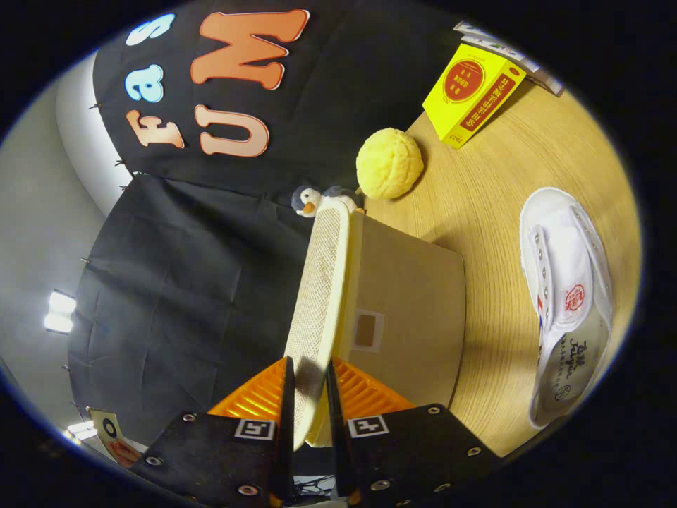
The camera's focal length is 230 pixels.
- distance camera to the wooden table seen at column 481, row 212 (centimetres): 27
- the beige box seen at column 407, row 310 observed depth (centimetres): 20
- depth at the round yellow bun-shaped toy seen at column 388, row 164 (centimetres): 39
